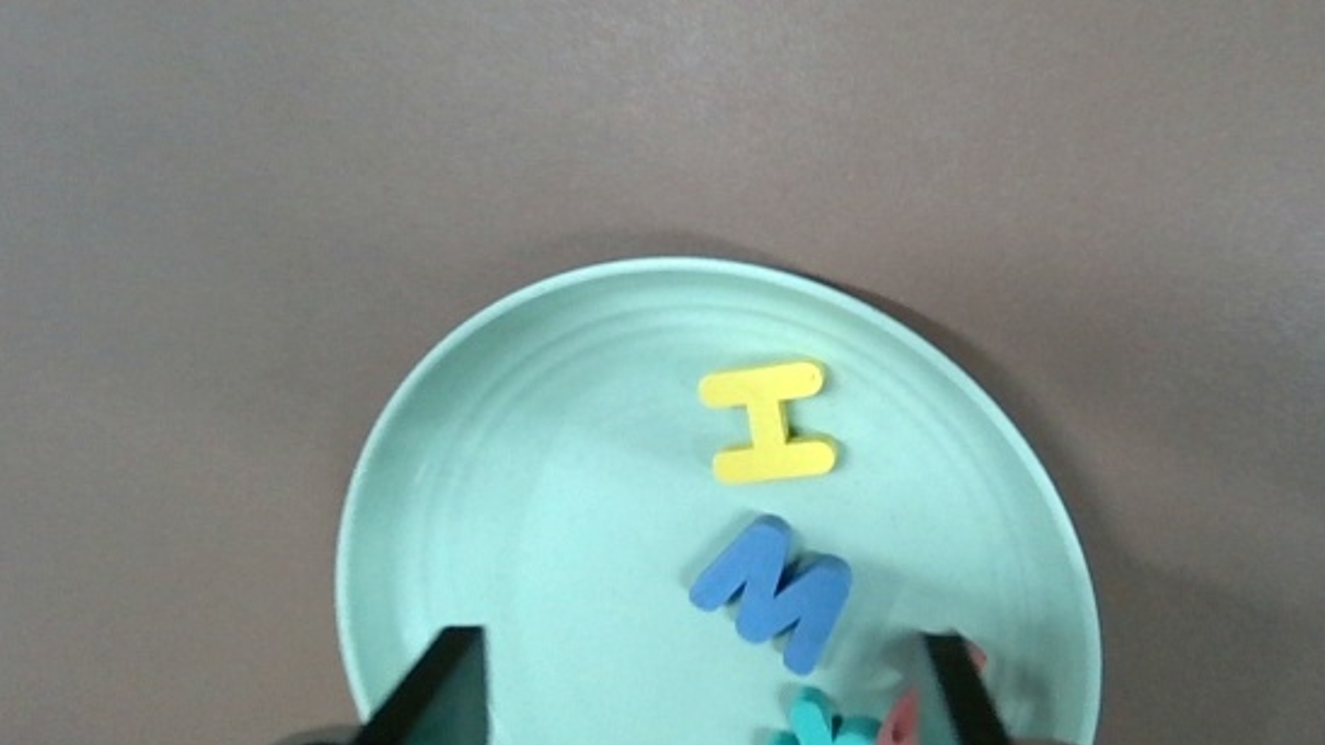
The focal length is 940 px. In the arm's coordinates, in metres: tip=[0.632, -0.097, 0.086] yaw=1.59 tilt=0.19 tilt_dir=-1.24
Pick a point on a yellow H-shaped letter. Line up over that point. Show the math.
Yellow H-shaped letter: at (772, 453)
Where the gripper would land: (781, 532)
Error right in the picture ~ -0.003 m
Error up in the picture ~ 0.021 m
Picture right, in the arm's axes = (cos(yaw), sin(yaw)) = (cos(1.59), sin(1.59)) = (-0.019, 1.000)
Picture up, in the arm's axes = (-sin(yaw), cos(yaw)) = (-1.000, -0.019)
Move = error right * picture right + error up * picture up = -0.003 * (-0.019, 1.000) + 0.021 * (-1.000, -0.019) = (-0.021, -0.003) m
New position = tip + move = (0.632, -0.097) + (-0.021, -0.003) = (0.611, -0.100) m
Distance to move = sqrt((-0.021)**2 + (-0.003)**2) = 0.021 m
Already lined up (within 0.02 m)? 0.021 >= 0.02, so no
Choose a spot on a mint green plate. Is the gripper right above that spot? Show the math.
Mint green plate: at (537, 499)
Where the gripper would land: (781, 532)
Error right in the picture ~ -0.071 m
Error up in the picture ~ 0.004 m
Picture right, in the arm's axes = (cos(yaw), sin(yaw)) = (cos(1.59), sin(1.59)) = (-0.019, 1.000)
Picture up, in the arm's axes = (-sin(yaw), cos(yaw)) = (-1.000, -0.019)
Move = error right * picture right + error up * picture up = -0.071 * (-0.019, 1.000) + 0.004 * (-1.000, -0.019) = (-0.003, -0.071) m
New position = tip + move = (0.632, -0.097) + (-0.003, -0.071) = (0.629, -0.168) m
Distance to move = sqrt((-0.003)**2 + (-0.071)**2) = 0.071 m
Lined up (within 0.02 m)? 0.071 >= 0.02, so no
